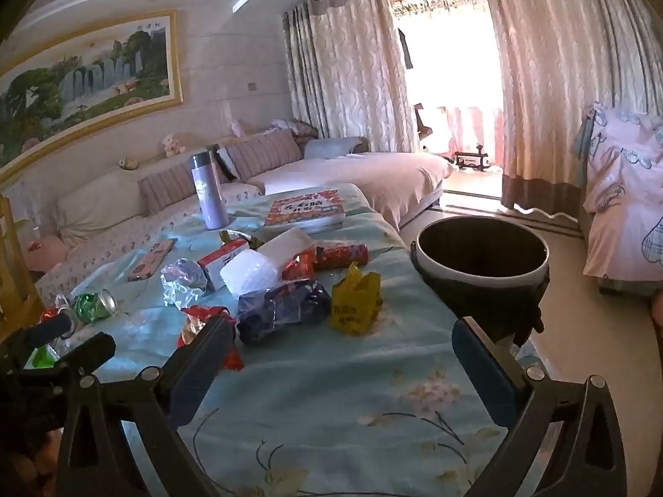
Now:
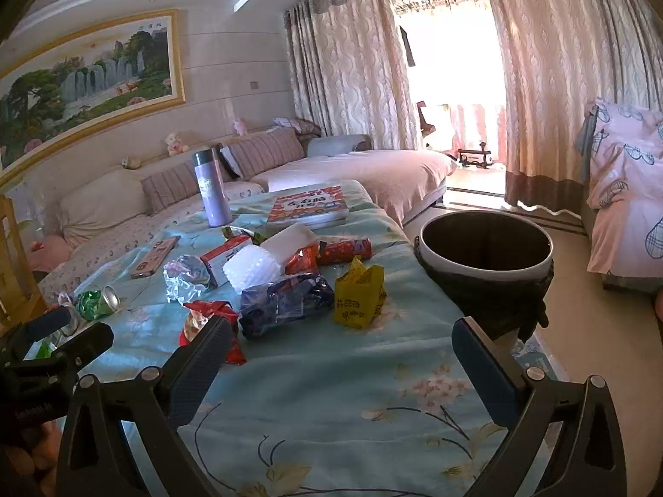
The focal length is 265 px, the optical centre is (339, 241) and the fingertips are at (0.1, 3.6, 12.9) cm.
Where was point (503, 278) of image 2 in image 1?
[499, 284]
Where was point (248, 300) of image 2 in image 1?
[245, 306]
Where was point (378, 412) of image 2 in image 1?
[375, 418]
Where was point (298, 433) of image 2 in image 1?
[296, 438]
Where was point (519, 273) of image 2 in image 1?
[514, 279]
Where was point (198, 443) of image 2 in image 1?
[197, 447]
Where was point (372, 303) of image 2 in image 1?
[369, 309]
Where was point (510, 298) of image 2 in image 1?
[506, 305]
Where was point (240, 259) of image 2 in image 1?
[237, 264]
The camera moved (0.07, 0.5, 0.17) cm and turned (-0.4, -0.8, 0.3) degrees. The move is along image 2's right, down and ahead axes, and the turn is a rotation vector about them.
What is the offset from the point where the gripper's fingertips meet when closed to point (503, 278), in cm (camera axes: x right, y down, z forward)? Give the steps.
Same point in image 1: (499, 284)
Lens distortion: too large to triangulate
Depth by eye ≈ 24.0 cm
Right of the camera ≈ 17.3 cm
Down from the camera ≈ 3.9 cm
From the fingertips = (right, down, depth) - fingertips = (17.3, 3.9, 24.0) - (0.1, 3.6, 12.9) = (17.2, 0.3, 11.1) cm
Would closing now pinch that exact spot? no
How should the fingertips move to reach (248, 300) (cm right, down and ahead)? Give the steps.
Same point in image 1: (245, 306)
Lens distortion: small
Corrected for the turn = (245, 306) rotated by (0.4, 0.8, -0.3) degrees = (250, 304)
Shift in y = 304 - 300 = 4 px, too small to triangulate
Depth by eye ≈ 25.1 cm
Right of the camera ≈ -9.2 cm
Down from the camera ≈ 6.0 cm
From the fingertips = (right, down, depth) - fingertips = (-9.2, 6.0, 25.1) - (0.1, 3.6, 12.9) = (-9.3, 2.4, 12.2) cm
Would closing now pinch that exact spot? no
